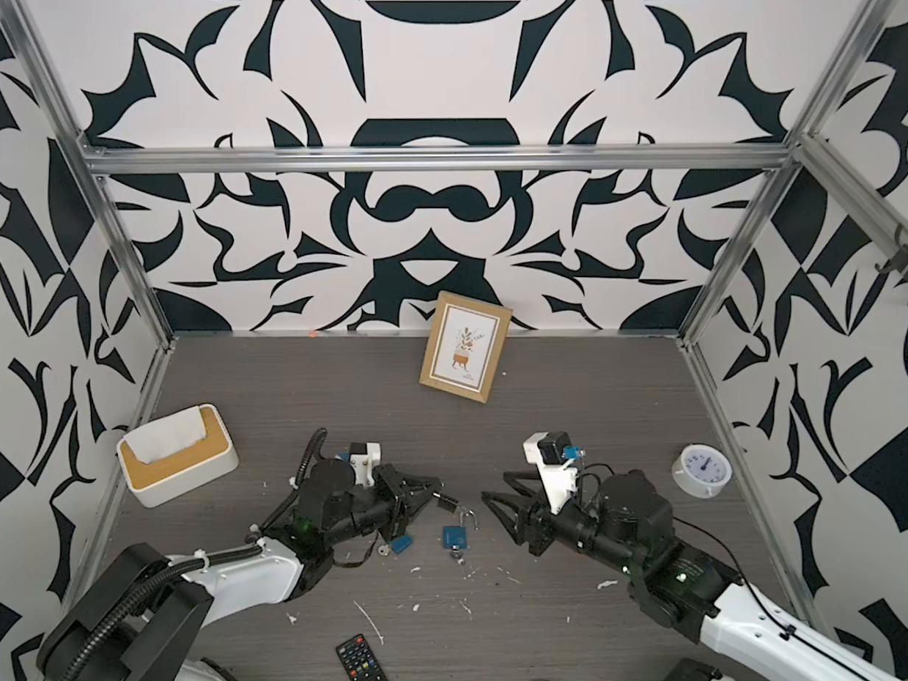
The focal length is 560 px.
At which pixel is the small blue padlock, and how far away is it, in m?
(454, 536), 0.929 m
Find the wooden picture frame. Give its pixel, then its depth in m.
(466, 340), 1.090 m
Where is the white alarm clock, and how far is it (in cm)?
(700, 469), 100.0 cm
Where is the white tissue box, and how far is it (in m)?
(171, 457), 0.971 m
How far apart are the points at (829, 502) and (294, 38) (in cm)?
110.3
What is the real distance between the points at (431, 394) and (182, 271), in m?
0.573
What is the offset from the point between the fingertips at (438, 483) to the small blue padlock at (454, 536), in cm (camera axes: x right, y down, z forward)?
3.2, 10.6, 10.1
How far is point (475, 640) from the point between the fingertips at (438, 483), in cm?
24.5
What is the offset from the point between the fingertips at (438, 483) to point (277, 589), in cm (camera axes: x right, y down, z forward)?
-19.4, 8.6, -20.7
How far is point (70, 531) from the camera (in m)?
0.951
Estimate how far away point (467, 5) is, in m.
0.796
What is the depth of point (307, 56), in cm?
84.3
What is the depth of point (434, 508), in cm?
96.5
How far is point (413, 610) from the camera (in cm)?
86.5
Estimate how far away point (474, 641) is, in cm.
83.6
